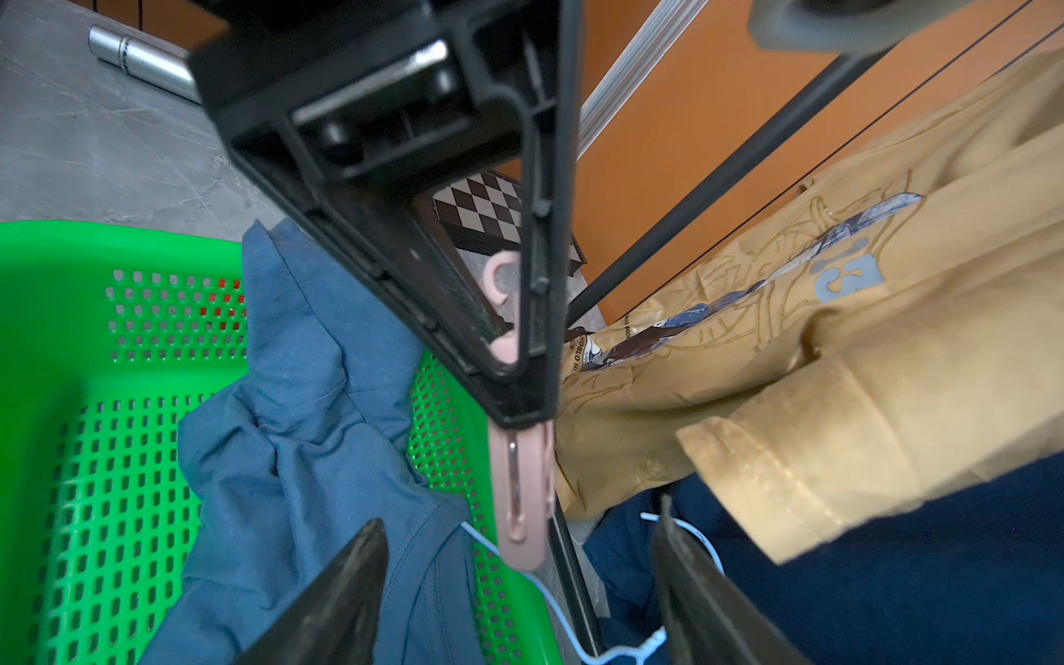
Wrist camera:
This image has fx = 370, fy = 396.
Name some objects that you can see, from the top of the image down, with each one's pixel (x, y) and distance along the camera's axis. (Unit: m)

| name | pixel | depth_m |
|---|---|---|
| black metal pole | [829, 83] | 0.279 |
| navy blue garment | [287, 462] | 0.229 |
| black metal pole | [584, 622] | 0.317 |

